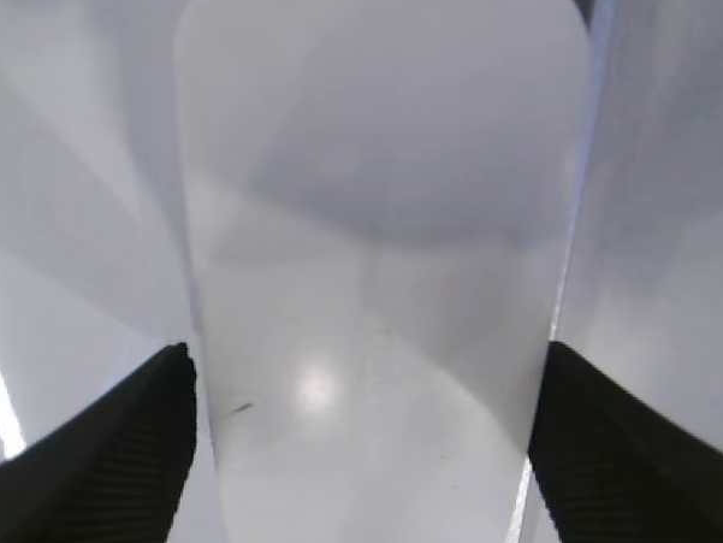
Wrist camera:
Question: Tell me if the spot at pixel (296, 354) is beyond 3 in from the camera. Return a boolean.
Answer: true

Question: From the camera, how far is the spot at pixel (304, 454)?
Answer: Close to 11.8 cm.

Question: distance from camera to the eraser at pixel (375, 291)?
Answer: Somewhere near 10.3 cm.

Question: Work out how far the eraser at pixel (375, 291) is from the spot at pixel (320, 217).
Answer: Around 1.6 cm.

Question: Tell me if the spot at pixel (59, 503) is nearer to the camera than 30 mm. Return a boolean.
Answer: false

